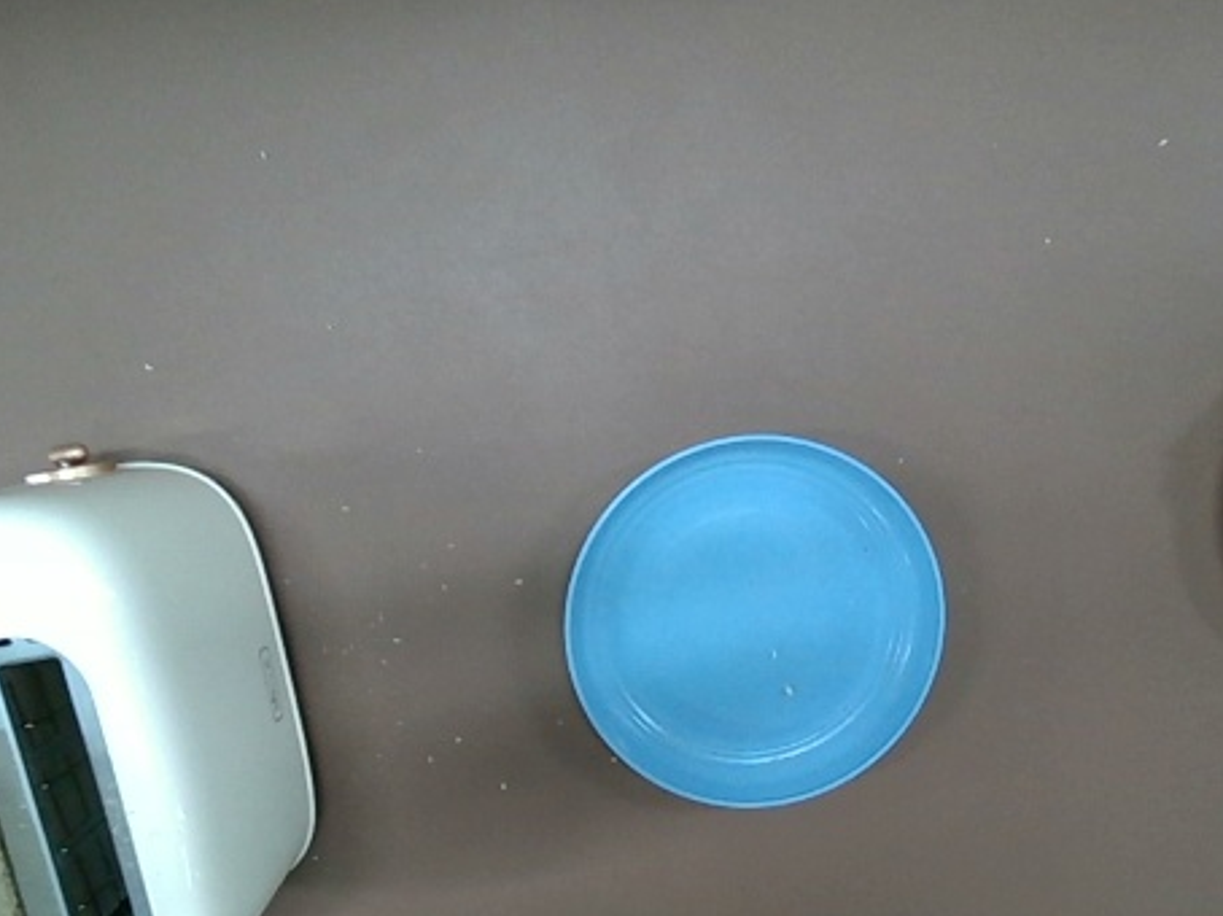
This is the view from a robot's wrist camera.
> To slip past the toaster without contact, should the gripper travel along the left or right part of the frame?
Right
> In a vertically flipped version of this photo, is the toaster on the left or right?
Left
